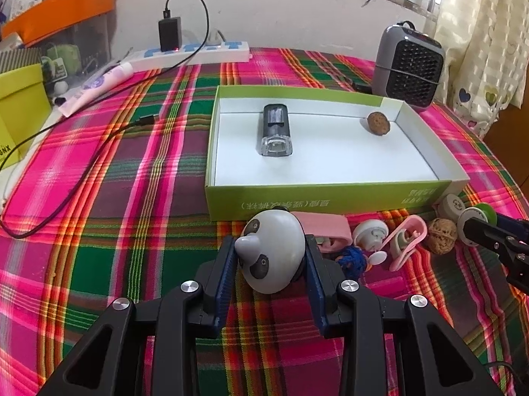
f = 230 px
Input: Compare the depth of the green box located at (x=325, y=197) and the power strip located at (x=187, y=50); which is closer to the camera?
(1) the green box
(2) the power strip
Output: 1
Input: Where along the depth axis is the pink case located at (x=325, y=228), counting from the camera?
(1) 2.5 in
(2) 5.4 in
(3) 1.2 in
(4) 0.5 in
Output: 2
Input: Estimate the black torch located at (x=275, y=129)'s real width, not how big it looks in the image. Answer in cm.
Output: 2.5 cm
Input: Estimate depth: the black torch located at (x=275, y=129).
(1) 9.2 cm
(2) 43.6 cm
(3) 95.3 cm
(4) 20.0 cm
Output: 4
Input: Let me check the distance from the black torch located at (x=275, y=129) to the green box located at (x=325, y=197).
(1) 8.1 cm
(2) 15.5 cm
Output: 1
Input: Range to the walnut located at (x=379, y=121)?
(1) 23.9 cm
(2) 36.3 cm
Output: 1
